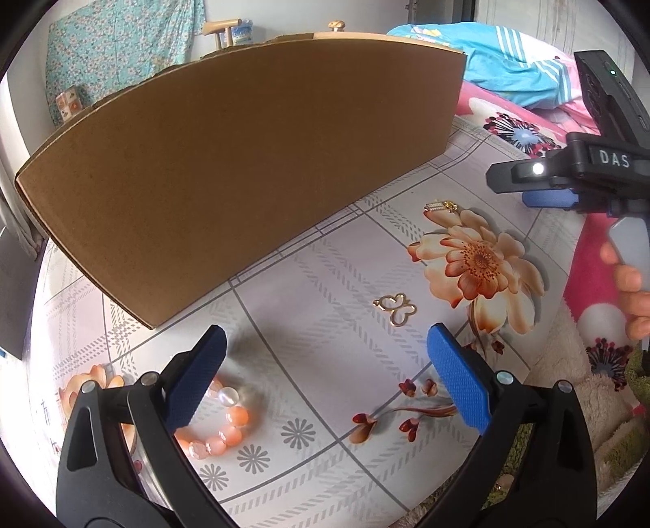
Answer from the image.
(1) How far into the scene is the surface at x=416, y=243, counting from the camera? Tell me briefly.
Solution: Its depth is about 15.1 cm.
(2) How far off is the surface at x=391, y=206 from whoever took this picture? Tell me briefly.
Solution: 17.2 cm.
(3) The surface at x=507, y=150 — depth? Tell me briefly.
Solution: 20.9 cm, roughly.
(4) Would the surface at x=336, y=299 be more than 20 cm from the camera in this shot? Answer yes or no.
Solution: no
